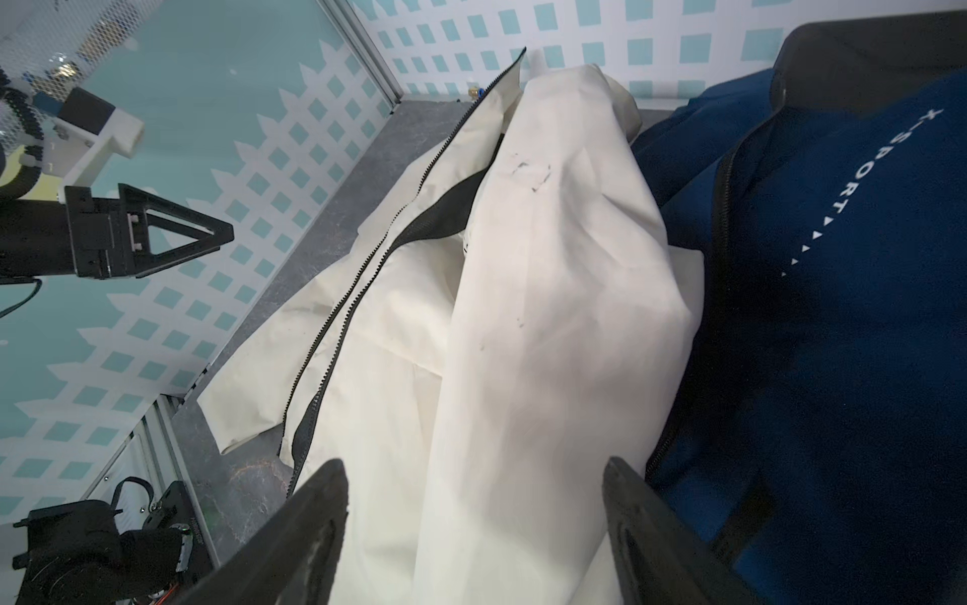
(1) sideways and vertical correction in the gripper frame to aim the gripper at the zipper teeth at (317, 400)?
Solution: left: 150 millimeters, then down: 137 millimeters
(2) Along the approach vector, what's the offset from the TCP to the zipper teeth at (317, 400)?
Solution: 178 millimeters
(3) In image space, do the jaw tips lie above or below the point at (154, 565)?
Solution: above
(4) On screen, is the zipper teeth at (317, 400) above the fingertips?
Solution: yes
